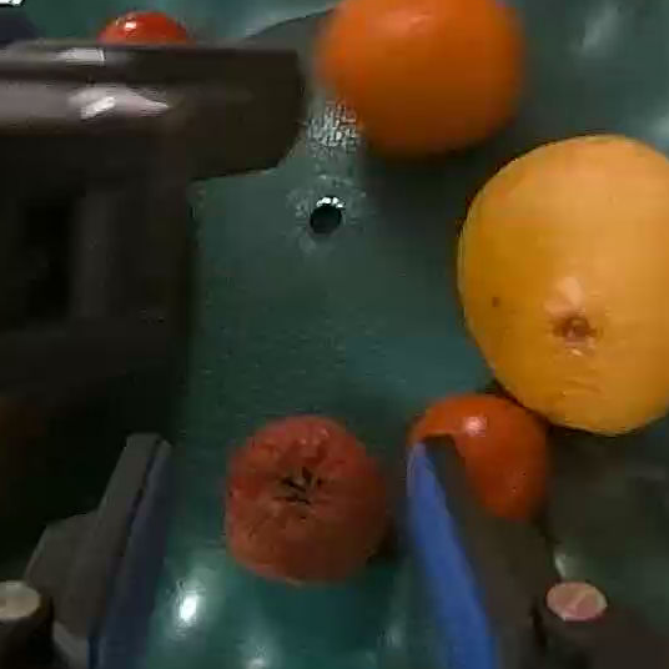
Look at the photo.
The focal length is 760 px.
The wrinkled dark red fruit @ (302, 488) is approximately three centimetres in width.
In the real scene, the orange fruit @ (421, 49) and the wrinkled dark red fruit @ (302, 488) are separated by nine centimetres, point to point.
